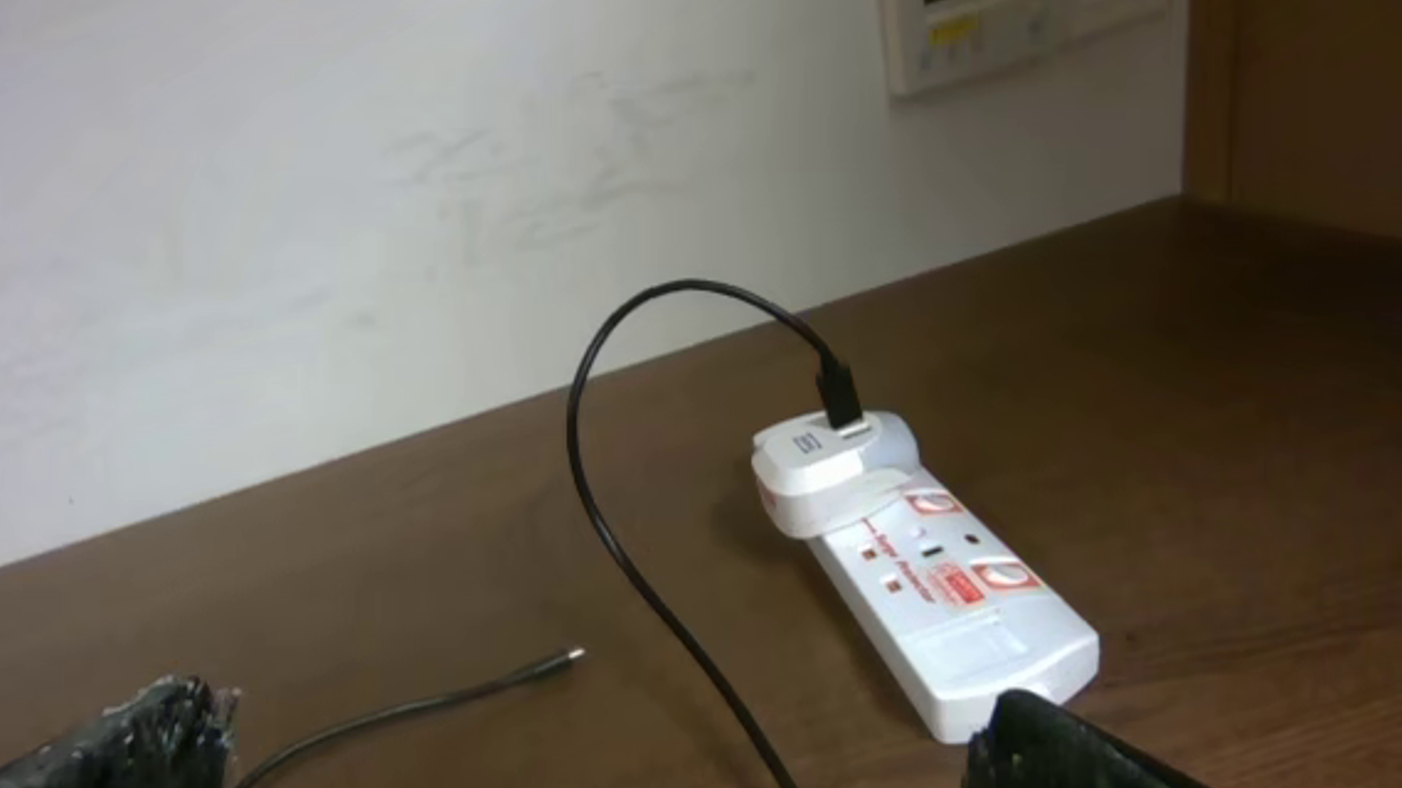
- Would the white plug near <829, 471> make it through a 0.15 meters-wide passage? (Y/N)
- Y
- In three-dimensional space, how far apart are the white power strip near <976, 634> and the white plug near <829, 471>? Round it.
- about 0.09 meters
